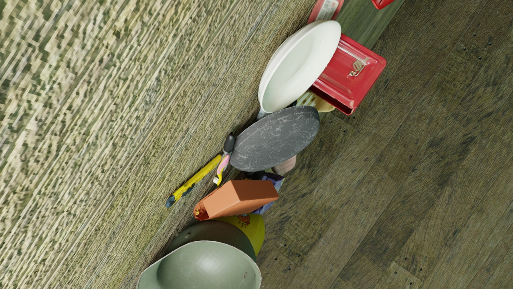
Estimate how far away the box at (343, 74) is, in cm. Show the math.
Edge pixels: (365, 46), (331, 104)
True span across the view: about 14.1 cm
Apparent span = sqrt((365 - 331)^2 + (104 - 46)^2) = 67 px
Focal length: about 370 px
Distance = focal length * true span / apparent span = 370 * 14.1 / 67 = 77.9 cm
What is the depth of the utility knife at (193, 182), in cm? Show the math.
Edge pixels: (165, 206), (221, 158)
True span across the view: about 12.0 cm
Apparent span = sqrt((221 - 165)^2 + (206 - 158)^2) = 74 px
Distance = focal length * true span / apparent span = 370 * 12.0 / 74 = 60.0 cm
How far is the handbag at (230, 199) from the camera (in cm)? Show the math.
Edge pixels: (193, 209), (278, 196)
True span across the view: about 18.2 cm
Apparent span = sqrt((278 - 193)^2 + (209 - 196)^2) = 86 px
Distance = focal length * true span / apparent span = 370 * 18.2 / 86 = 78.3 cm
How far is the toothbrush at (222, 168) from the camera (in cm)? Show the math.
Edge pixels: (227, 153), (215, 184)
True span across the view: about 6.1 cm
Apparent span = sqrt((227 - 215)^2 + (184 - 153)^2) = 33 px
Distance = focal length * true span / apparent span = 370 * 6.1 / 33 = 68.4 cm
